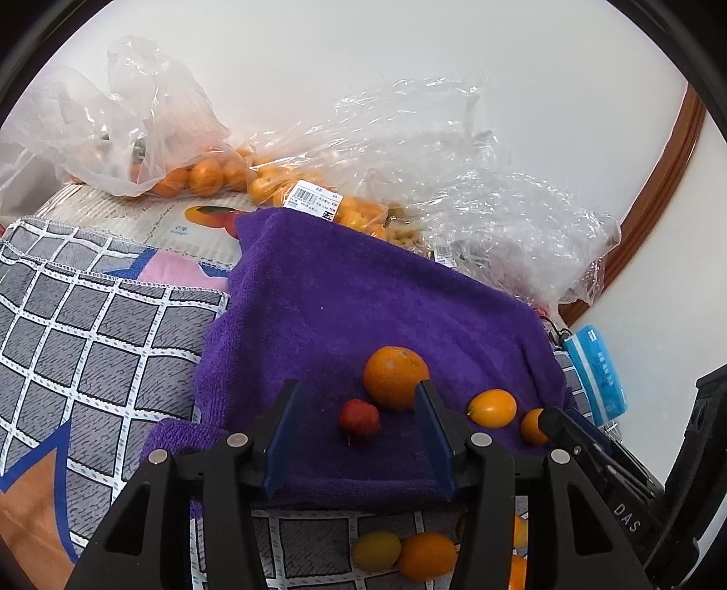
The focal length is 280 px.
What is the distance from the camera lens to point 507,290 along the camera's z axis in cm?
33.3

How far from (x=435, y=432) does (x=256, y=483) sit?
5.7cm

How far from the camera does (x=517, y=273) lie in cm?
30.9

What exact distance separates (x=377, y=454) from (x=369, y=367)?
53 millimetres

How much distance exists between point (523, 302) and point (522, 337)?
48 millimetres

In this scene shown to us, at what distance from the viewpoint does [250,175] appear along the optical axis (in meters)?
0.263

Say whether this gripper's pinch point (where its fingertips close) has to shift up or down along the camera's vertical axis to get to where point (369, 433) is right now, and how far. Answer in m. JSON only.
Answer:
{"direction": "down", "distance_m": 0.028}

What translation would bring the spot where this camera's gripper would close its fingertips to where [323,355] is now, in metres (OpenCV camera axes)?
(-0.023, -0.009, 0.048)

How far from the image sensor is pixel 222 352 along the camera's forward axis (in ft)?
0.383

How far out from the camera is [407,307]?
25.4 centimetres

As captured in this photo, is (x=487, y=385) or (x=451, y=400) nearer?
(x=451, y=400)

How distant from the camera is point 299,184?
0.265 meters

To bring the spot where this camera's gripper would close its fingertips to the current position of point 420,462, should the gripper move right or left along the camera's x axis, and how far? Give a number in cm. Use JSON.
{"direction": "right", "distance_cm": 3.9}

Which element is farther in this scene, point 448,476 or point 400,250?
point 400,250

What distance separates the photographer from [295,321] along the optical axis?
0.601 ft

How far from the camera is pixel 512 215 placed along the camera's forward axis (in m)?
0.273

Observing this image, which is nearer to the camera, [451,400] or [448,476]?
[448,476]

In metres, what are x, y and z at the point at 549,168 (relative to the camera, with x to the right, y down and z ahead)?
(0.321, -0.247, 0.340)

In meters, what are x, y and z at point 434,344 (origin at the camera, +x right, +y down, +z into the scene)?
(0.066, 0.026, 0.236)

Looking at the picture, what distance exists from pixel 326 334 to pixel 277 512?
11.9 cm

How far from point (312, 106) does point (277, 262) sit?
23.0cm

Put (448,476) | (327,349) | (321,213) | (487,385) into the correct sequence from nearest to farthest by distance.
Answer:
(448,476) < (327,349) < (487,385) < (321,213)

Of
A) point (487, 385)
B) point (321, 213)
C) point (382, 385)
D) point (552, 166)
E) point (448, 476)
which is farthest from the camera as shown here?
point (552, 166)

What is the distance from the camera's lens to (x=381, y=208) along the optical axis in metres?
0.294

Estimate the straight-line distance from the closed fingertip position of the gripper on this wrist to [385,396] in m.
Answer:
0.034

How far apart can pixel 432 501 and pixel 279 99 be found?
0.412 meters

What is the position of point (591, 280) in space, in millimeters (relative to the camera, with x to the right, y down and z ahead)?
(434, -65, 383)
